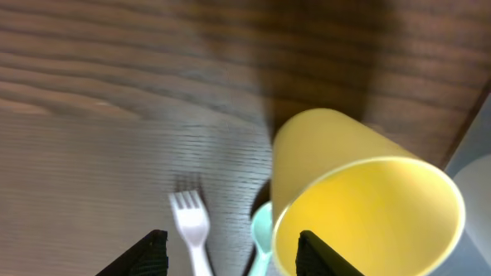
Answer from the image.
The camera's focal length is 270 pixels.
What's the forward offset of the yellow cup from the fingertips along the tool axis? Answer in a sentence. In the pointing direction, the distance still to close between the jaws and the yellow cup is 6.0 centimetres.
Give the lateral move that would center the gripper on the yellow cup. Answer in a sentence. Lining my fingers up with the yellow cup takes a sideways move of 7.9 centimetres to the right.
